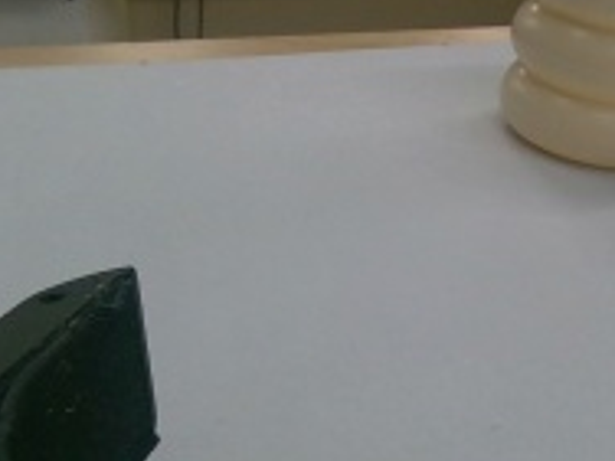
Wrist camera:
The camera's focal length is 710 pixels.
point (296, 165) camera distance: 324 mm
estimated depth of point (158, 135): 343 mm
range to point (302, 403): 197 mm
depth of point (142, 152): 329 mm
